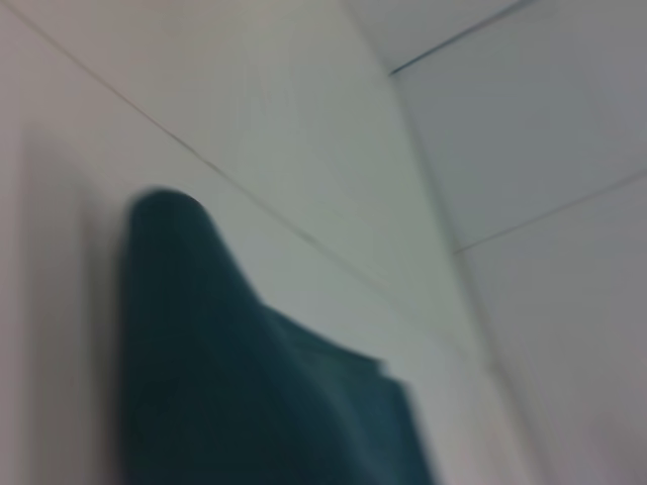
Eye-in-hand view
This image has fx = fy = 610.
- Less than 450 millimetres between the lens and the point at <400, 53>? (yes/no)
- No
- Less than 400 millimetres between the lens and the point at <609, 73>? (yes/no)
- No
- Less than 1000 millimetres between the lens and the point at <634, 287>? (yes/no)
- Yes
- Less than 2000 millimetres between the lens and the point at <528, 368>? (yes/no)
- Yes
